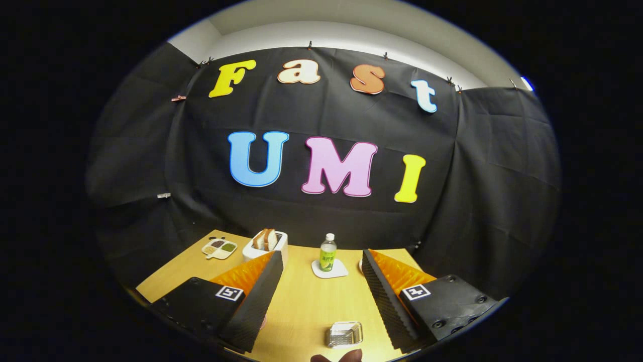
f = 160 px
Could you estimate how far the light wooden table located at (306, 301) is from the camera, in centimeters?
Approximately 42.5 centimeters.
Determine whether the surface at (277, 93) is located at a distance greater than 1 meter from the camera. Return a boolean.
false
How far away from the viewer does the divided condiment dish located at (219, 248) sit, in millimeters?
About 650 millimeters from the camera.
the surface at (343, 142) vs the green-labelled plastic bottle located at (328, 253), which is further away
The surface at (343, 142), by depth.
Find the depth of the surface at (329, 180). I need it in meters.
Around 0.802 meters.
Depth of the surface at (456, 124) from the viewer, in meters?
Estimated at 0.757 meters.
